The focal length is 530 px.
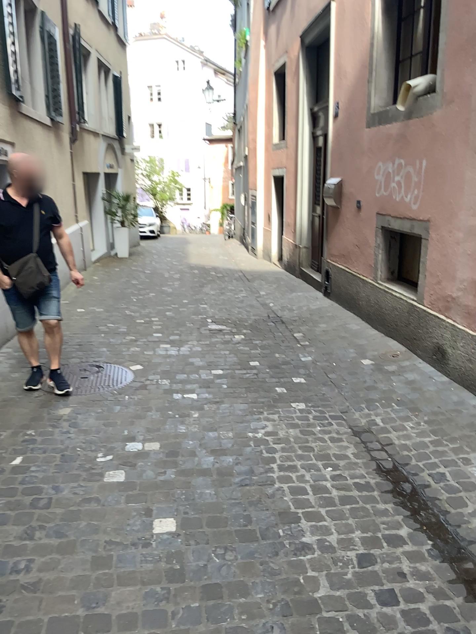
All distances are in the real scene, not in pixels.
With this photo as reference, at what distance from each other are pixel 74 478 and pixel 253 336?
2.61m

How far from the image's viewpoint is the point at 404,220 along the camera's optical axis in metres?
4.43

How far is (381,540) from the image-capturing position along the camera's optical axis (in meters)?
2.16

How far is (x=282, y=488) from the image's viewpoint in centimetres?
252

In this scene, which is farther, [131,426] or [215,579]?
[131,426]

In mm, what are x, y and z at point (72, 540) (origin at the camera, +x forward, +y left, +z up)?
(2115, 662, -923)

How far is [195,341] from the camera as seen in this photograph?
15.6 ft

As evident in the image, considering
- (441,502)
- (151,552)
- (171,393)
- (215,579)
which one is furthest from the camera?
(171,393)

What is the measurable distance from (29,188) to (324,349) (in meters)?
2.62

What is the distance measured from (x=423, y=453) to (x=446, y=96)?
8.00ft

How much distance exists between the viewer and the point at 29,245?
137 inches

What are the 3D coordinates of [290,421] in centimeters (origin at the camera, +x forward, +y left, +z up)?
(323, -33, -68)

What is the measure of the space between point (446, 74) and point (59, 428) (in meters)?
3.42

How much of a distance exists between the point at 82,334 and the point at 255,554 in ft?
11.0

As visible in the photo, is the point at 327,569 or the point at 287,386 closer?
the point at 327,569

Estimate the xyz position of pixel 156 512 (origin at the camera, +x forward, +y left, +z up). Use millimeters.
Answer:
(2299, 352, -885)

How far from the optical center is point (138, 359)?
4.28 m

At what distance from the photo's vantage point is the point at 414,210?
4.17 metres

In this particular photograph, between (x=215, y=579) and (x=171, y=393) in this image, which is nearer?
(x=215, y=579)

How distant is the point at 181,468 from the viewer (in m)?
2.66

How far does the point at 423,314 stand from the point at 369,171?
1.62 metres

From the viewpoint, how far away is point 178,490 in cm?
247

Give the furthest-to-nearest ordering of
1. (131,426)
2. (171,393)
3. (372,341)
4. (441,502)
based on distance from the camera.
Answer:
(372,341)
(171,393)
(131,426)
(441,502)
